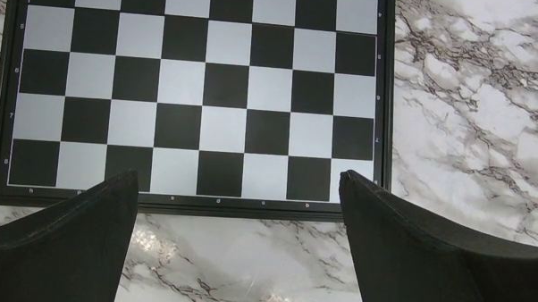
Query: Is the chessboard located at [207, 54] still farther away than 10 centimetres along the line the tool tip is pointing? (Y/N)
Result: Y
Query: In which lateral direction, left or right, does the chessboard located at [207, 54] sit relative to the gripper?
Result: left
